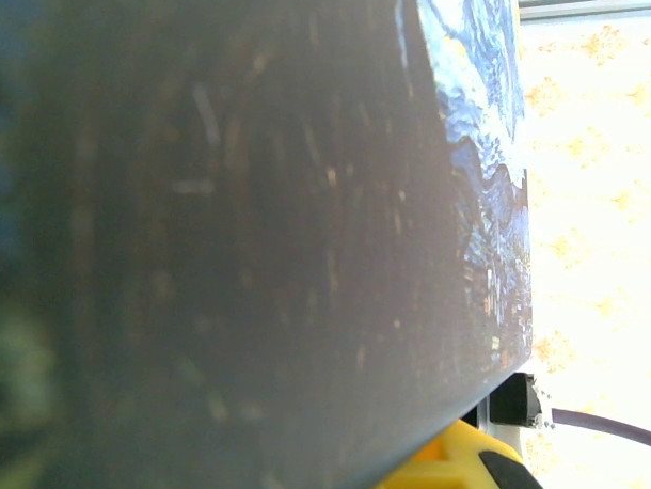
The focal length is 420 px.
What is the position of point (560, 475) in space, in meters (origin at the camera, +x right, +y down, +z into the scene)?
(0.308, 0.303, 0.550)

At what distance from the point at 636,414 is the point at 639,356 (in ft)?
0.239

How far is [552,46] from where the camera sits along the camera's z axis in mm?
610

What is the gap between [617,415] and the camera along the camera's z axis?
537 millimetres

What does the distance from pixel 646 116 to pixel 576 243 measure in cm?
18.5

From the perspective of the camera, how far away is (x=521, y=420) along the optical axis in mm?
185

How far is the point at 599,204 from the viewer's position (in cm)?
56.9

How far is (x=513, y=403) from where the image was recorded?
0.609ft

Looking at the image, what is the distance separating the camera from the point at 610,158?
1.865 ft

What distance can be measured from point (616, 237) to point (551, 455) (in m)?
0.301

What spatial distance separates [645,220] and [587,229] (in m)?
0.064

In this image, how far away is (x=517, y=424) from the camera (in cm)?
18.6

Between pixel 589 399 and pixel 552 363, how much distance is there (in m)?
0.060

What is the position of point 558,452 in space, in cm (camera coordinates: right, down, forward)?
(30.7, 27.4, 55.3)

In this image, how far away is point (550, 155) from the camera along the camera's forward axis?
600 millimetres

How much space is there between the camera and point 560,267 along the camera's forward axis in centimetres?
58.1

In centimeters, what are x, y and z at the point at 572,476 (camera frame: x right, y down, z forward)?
(32.0, 30.1, 54.4)
